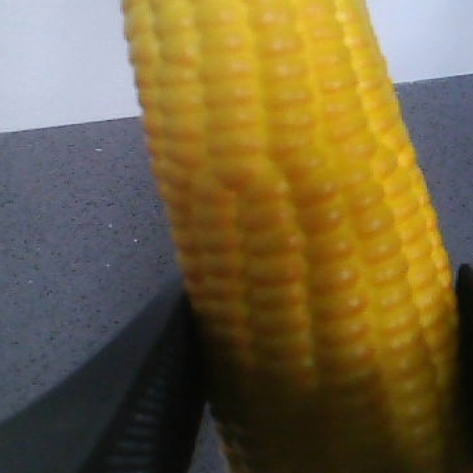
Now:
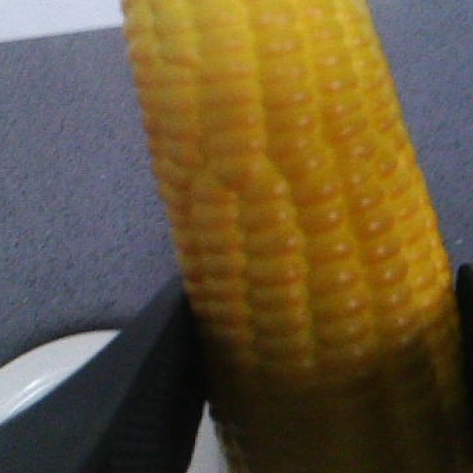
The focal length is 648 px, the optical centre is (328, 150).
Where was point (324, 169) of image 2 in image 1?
moved
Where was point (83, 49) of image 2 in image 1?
[18, 145]
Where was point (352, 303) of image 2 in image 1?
moved
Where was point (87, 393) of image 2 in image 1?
on the gripper
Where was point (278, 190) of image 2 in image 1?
moved
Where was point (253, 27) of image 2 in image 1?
moved
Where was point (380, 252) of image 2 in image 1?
moved
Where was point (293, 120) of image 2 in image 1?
moved
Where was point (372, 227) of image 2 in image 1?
moved
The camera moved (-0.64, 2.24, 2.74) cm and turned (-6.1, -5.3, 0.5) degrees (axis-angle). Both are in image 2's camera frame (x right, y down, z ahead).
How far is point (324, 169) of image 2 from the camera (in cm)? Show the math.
Same point in image 1: it moved, so can't triangulate
Depth ≈ 9.2 cm
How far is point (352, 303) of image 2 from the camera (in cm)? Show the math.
Same point in image 1: it moved, so can't triangulate
Depth ≈ 9.4 cm
